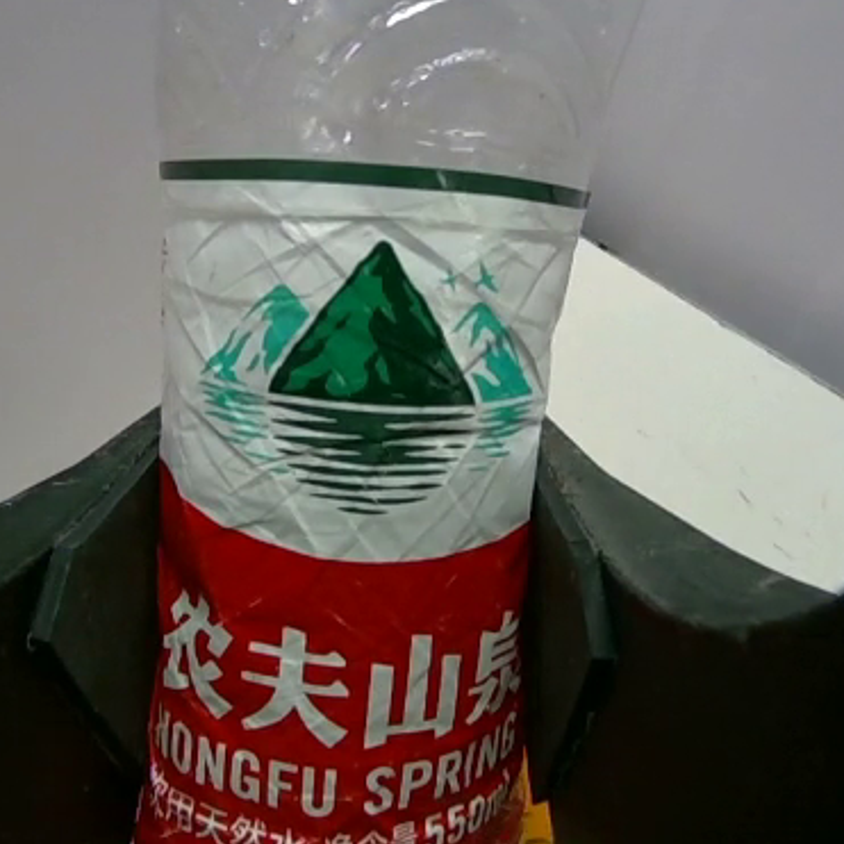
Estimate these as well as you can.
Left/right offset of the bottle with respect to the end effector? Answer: Left 0.2 centimeters.
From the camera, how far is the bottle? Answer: 9.1 centimeters.
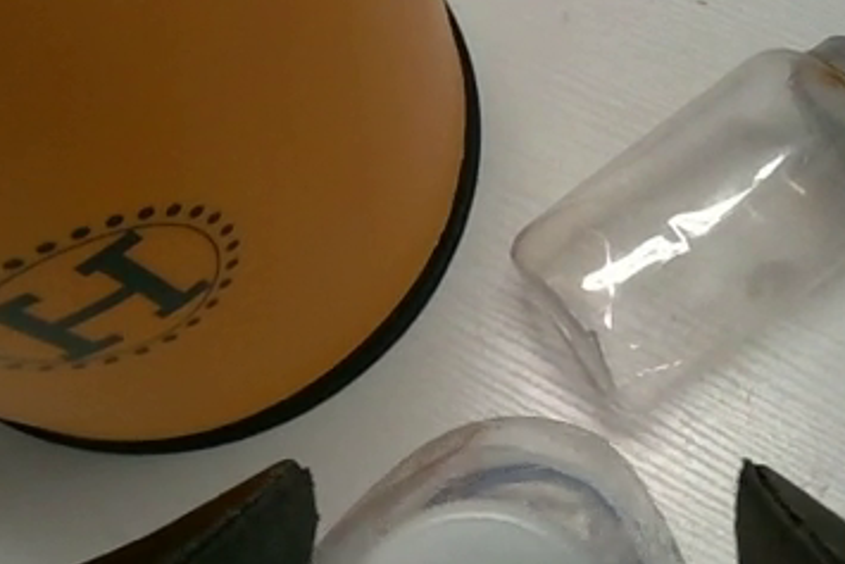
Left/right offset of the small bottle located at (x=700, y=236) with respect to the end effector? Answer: Right 4.8 centimeters.
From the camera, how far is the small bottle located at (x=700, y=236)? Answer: 28.8 centimeters.
